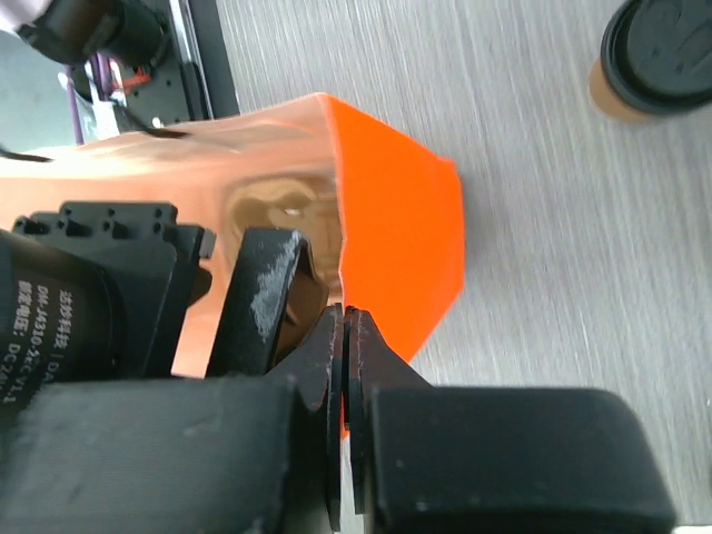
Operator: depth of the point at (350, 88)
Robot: Approx. 16.3in
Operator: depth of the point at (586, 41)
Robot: Approx. 14.5in
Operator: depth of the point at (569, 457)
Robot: Approx. 1.2in
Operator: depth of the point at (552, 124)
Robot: Approx. 15.0in
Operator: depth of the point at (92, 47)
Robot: Approx. 14.0in
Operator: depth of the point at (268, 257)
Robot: Approx. 5.7in
